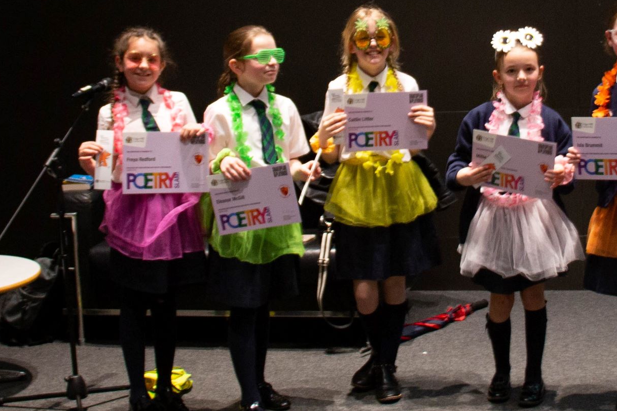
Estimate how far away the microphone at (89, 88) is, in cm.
341.6
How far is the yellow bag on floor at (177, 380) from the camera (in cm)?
390.0
